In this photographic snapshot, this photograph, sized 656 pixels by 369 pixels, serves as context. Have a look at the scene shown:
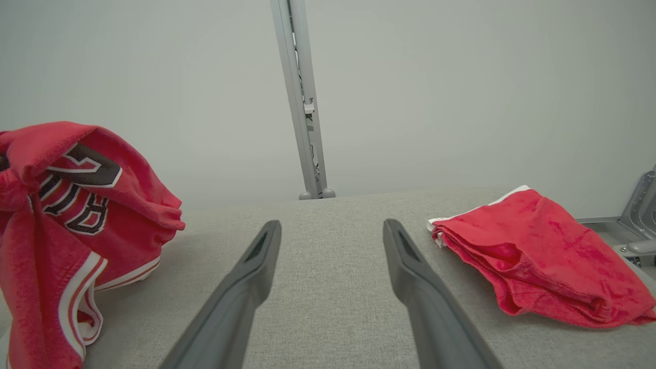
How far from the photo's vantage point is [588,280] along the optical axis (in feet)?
0.710

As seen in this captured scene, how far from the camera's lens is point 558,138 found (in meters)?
0.668

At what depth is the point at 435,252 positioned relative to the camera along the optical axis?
30.4 centimetres

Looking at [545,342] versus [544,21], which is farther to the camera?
[544,21]

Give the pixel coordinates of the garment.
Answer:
(77,241)

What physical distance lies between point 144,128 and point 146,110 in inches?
2.10

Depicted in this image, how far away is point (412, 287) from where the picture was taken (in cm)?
7.6

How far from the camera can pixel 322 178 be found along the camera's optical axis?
2.525 ft

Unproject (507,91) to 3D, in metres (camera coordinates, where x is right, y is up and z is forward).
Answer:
(0.449, 0.283, 0.619)

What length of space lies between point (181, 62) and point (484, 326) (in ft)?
2.557

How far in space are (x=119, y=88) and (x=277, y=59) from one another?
0.426m

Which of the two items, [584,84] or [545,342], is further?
[584,84]

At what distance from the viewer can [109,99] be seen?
65.4 cm

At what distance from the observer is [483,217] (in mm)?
295

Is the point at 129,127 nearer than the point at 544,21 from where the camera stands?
No

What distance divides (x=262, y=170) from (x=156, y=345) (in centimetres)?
56.4

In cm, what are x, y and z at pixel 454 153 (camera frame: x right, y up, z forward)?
(35.7, 14.4, 70.8)

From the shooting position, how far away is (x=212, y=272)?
314 millimetres
